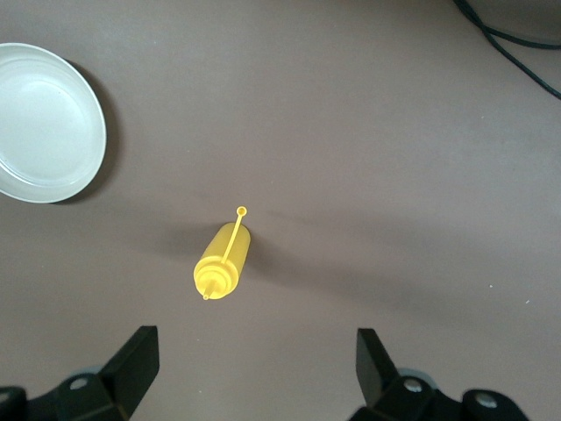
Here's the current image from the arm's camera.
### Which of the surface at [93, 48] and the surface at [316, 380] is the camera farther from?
the surface at [316, 380]

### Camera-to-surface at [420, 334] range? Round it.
53 cm

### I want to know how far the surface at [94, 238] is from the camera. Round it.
49 cm

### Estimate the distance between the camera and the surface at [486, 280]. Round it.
50 cm

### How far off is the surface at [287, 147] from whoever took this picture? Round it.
46 cm

